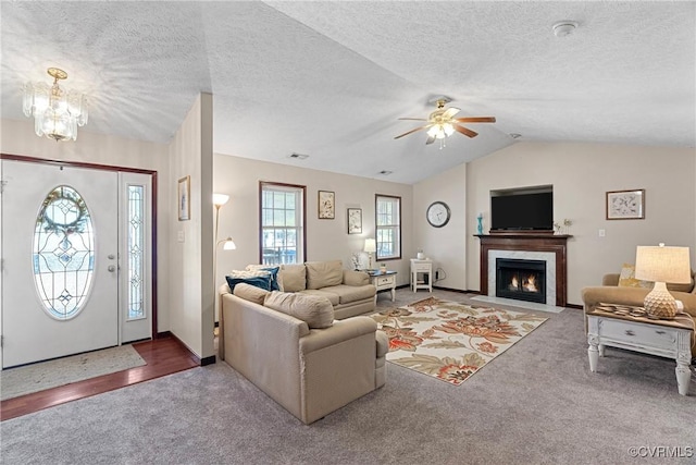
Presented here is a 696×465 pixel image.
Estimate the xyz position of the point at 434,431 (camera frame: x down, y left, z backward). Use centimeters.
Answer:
(135, -59, -220)

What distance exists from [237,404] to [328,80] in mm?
3043

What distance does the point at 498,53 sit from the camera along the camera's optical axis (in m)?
2.44

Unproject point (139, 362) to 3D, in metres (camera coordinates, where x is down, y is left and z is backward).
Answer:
(1.36, 2.19, -3.42)

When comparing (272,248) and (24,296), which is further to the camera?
(272,248)

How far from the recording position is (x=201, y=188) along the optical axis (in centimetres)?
330

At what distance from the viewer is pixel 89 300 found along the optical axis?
3705 mm

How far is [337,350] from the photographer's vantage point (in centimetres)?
247

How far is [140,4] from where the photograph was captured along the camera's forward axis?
209 cm

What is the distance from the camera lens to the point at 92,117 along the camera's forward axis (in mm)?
3404

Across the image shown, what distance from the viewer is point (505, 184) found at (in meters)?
6.43

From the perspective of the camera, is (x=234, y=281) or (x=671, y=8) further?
(x=234, y=281)

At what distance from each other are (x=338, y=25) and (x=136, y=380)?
11.4 feet

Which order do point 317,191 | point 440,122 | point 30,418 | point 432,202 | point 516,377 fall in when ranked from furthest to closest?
1. point 432,202
2. point 317,191
3. point 440,122
4. point 516,377
5. point 30,418

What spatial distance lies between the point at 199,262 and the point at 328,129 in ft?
7.88

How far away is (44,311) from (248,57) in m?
3.38

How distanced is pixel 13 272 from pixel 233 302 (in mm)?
2247

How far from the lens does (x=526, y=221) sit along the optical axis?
6.19m

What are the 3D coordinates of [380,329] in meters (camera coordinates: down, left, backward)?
(1.33, -0.44, -4.45)

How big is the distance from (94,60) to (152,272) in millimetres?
2478

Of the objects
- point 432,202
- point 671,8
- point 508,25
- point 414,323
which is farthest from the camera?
point 432,202

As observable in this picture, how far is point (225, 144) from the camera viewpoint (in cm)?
446

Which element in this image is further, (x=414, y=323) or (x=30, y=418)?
(x=414, y=323)
